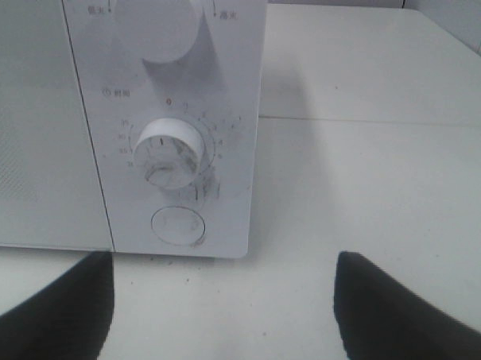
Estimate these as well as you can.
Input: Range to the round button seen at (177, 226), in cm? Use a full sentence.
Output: From the lens, the round button seen at (177, 226) is about 26.3 cm away.
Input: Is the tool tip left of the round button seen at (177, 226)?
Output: No.
